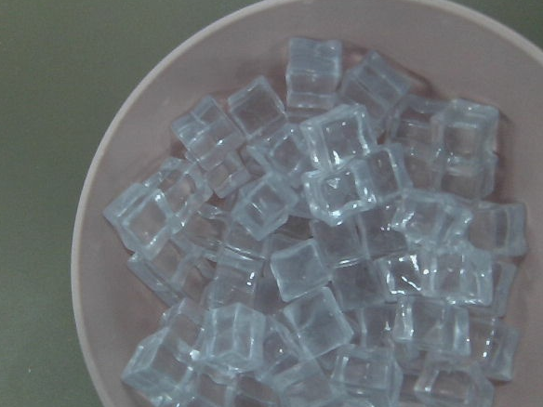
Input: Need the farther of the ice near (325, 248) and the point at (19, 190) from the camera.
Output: The point at (19, 190)
